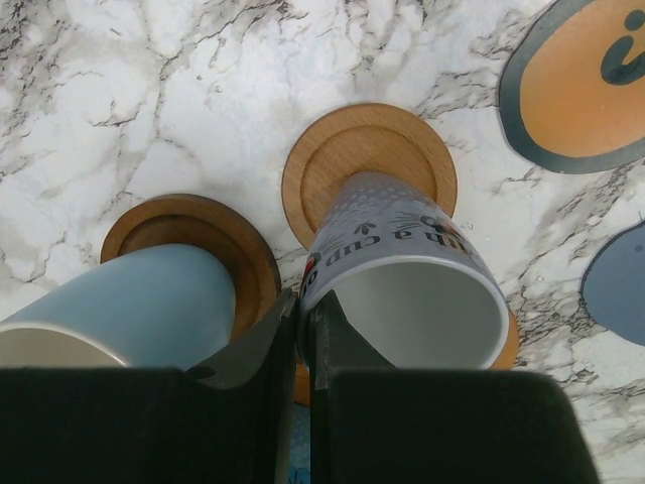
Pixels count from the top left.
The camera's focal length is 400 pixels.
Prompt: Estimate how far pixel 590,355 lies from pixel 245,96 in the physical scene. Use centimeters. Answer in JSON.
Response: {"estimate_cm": 24.2}

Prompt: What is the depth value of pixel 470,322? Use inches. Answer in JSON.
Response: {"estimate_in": 5.6}

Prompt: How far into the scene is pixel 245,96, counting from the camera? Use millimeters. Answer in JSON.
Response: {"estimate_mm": 200}

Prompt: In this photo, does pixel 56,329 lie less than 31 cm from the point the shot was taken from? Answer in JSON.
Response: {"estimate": true}

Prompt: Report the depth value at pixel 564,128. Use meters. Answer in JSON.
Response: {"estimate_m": 0.186}

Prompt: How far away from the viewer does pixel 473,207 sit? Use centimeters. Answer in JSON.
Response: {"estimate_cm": 20.6}

